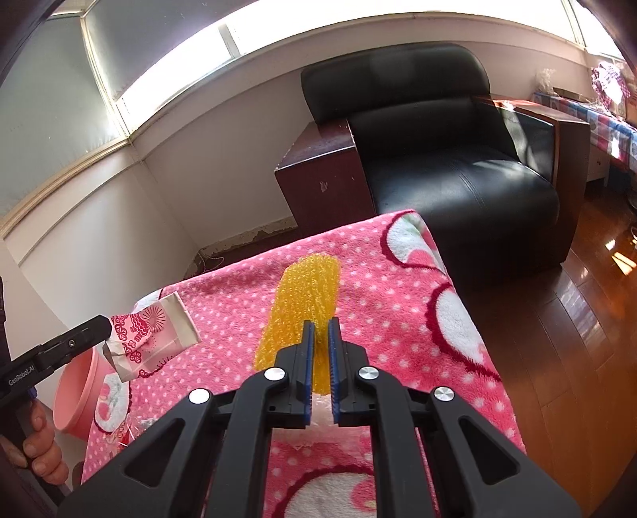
how far is the spot at (311, 175) from the spot at (137, 330) in real life
(A) 253 millimetres (B) 429 millimetres

B

Is the spot at (186, 230) less than 2000 millimetres out from the lens?
(A) No (B) Yes

B

How far off is the spot at (221, 99) from whoever took this picture?
(A) 910 millimetres (B) 1787 millimetres

A

What distance separates the spot at (130, 388) from the camera?
(A) 239 millimetres (B) 542 millimetres (C) 359 millimetres

A

90 millimetres — is the spot at (137, 330) closer than that to the camera?
(A) Yes (B) No

B

How much more remote from the camera is the spot at (422, 97) than the spot at (311, 175)?
(A) 139 millimetres (B) 260 millimetres (C) 486 millimetres

B

